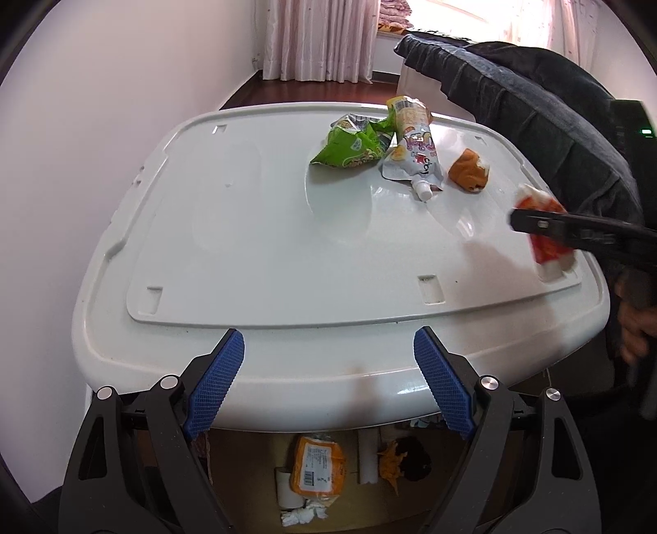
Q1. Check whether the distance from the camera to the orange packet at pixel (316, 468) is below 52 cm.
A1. Yep.

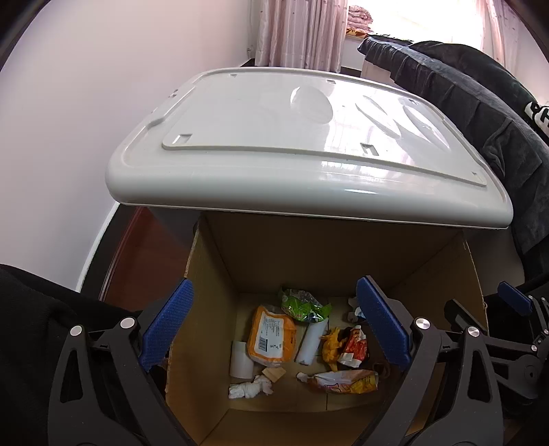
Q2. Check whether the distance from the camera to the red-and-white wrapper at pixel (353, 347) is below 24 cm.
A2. Nope.

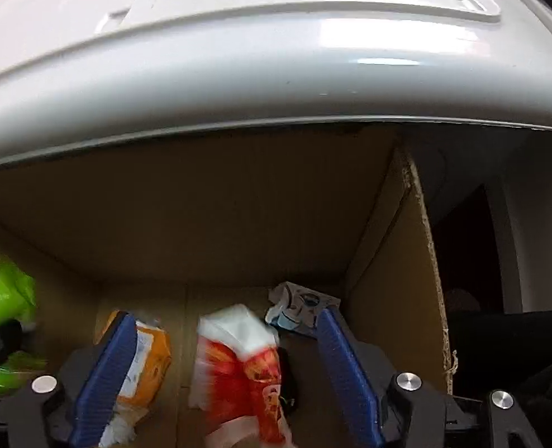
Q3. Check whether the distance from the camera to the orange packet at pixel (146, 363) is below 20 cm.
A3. Nope.

